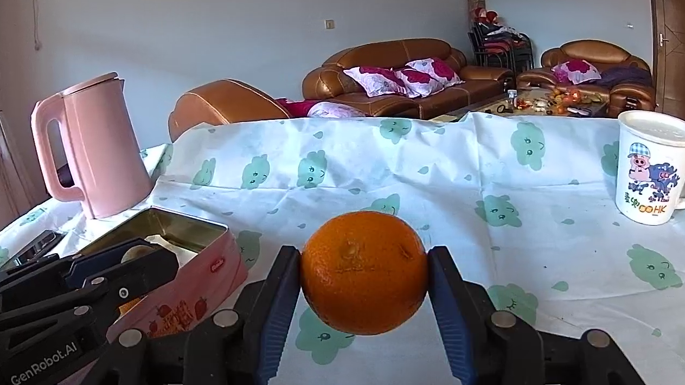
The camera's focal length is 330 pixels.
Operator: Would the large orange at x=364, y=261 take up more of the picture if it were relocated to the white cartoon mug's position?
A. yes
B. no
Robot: B. no
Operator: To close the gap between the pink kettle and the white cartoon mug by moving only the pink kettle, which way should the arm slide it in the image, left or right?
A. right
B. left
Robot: A. right
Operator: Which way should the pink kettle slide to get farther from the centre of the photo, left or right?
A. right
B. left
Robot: B. left
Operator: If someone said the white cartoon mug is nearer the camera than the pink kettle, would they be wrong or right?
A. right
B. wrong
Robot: A. right
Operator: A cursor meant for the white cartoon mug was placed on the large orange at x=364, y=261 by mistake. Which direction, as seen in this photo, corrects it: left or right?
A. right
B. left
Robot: A. right
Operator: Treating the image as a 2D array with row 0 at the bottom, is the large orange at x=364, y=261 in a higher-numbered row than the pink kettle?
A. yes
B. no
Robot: B. no
